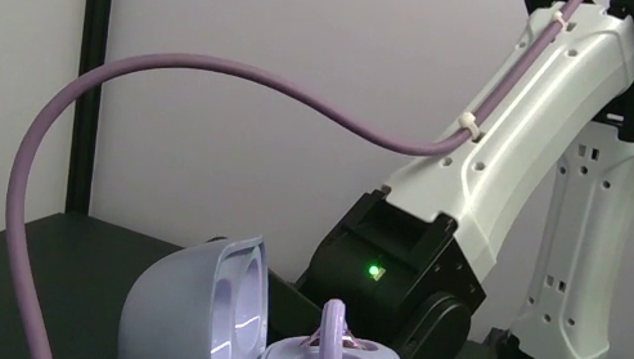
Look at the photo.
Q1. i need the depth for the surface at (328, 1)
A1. 807 millimeters

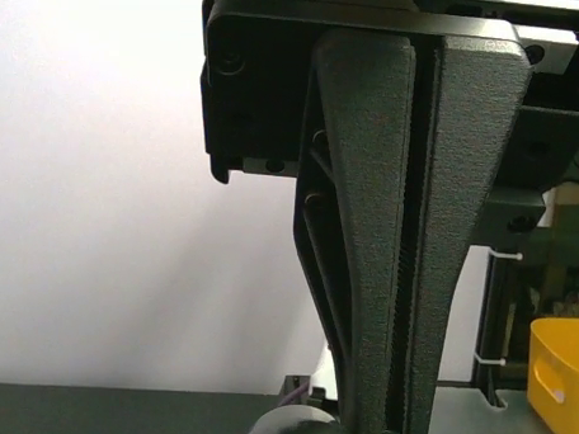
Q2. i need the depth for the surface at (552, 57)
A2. 137 millimeters

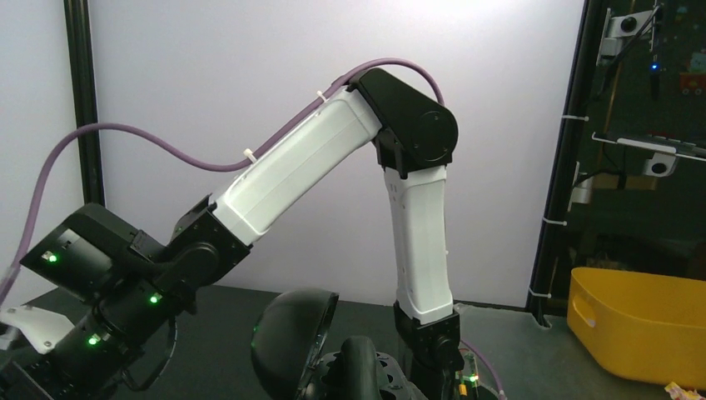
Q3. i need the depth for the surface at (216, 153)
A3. 799 millimeters

